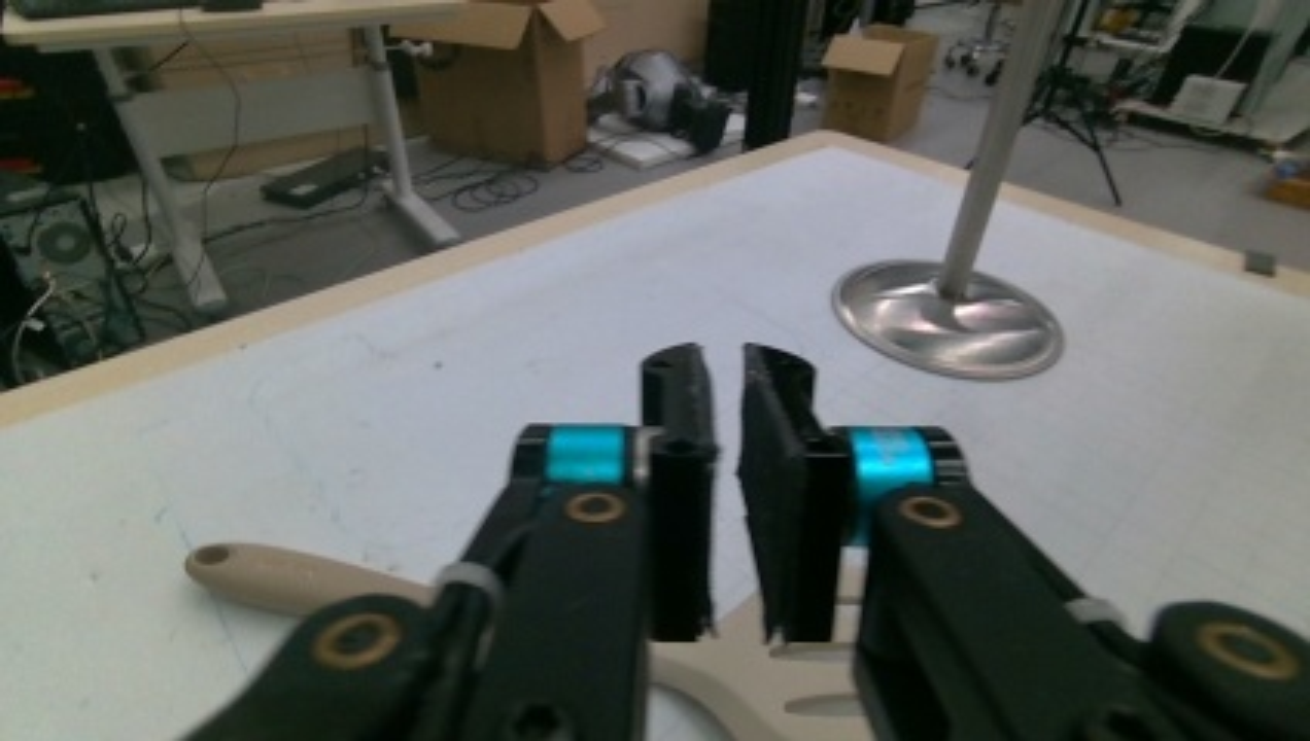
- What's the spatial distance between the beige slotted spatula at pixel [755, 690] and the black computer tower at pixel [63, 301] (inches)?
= 67.7
